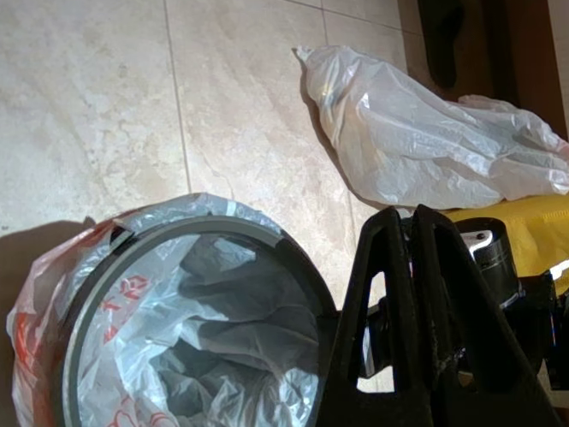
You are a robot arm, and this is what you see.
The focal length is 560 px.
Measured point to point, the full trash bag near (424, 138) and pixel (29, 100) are fifty-five centimetres apart.
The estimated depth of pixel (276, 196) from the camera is eighty-eight centimetres.
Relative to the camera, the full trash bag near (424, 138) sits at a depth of eighty-seven centimetres.
